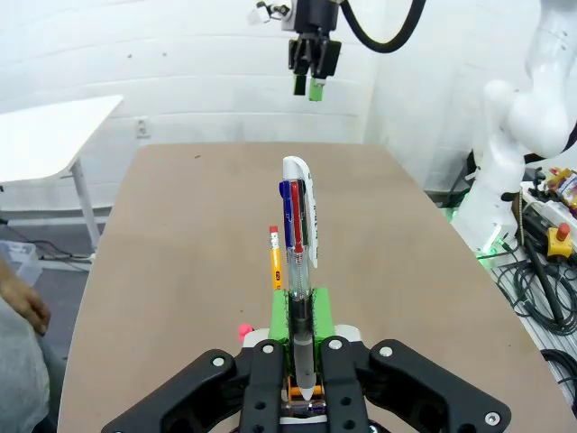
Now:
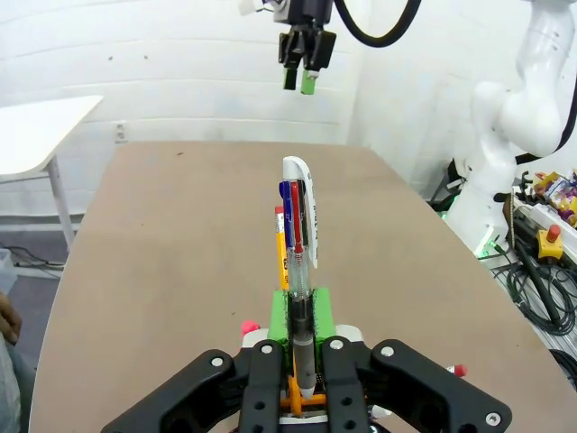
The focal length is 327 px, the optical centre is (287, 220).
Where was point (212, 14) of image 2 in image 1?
[228, 11]
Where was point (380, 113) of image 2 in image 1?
[398, 105]
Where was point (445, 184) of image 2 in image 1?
[464, 175]
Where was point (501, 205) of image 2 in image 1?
[510, 204]
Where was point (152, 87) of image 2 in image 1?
[171, 83]
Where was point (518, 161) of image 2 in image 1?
[527, 161]
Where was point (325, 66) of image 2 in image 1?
[332, 74]
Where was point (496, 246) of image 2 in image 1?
[504, 244]
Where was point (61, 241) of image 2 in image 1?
[85, 234]
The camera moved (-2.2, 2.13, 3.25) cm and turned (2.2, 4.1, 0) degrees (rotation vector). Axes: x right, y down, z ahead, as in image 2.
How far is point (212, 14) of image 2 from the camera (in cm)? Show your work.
In image 1: (228, 11)
Lens distortion: too large to triangulate
Depth by eye ~ 125.6 cm
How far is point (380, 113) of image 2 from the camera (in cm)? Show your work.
In image 1: (398, 105)
Lens distortion: too large to triangulate
Depth by eye ~ 173.6 cm
